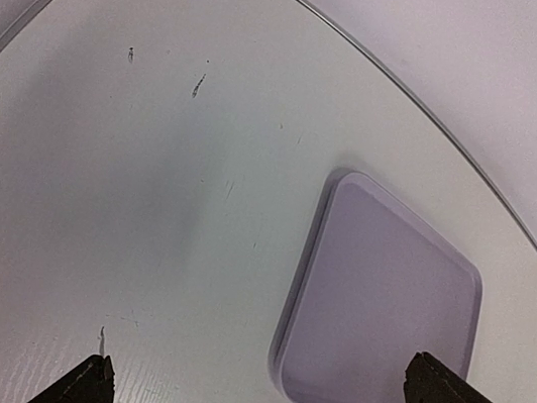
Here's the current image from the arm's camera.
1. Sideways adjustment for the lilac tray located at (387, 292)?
12.9 cm to the right
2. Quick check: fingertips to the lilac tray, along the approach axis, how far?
19.4 cm
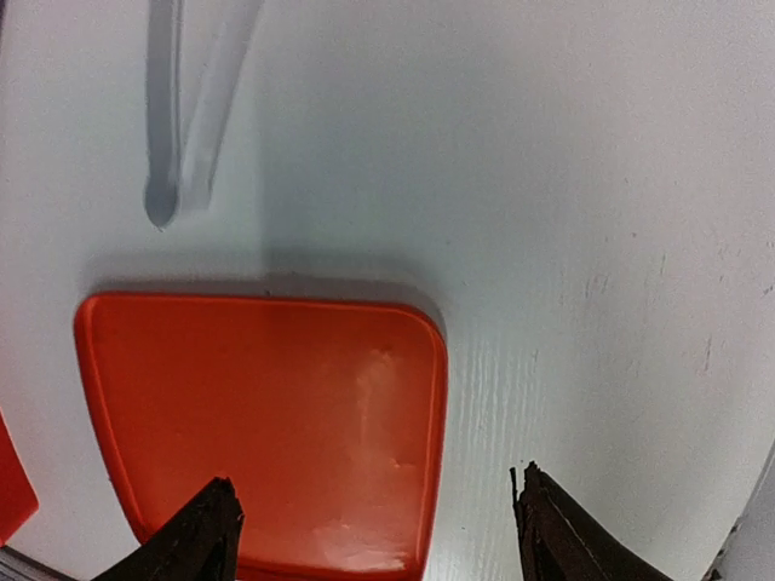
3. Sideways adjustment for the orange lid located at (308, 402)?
3.0 cm to the left
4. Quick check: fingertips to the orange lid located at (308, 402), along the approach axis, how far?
8.1 cm
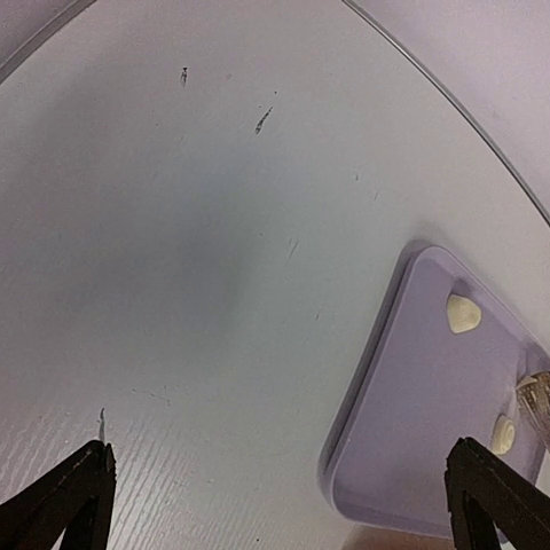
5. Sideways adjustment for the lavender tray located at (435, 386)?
12.5 cm to the right
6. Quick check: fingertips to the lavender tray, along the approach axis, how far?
15.9 cm
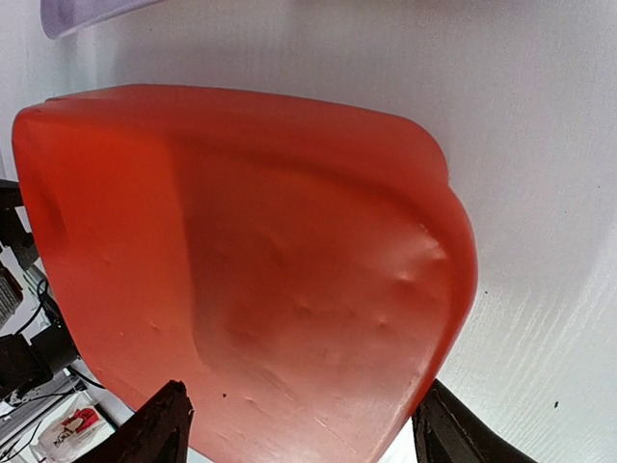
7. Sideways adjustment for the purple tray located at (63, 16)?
17.0 cm to the left
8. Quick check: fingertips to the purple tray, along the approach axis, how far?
15.5 cm
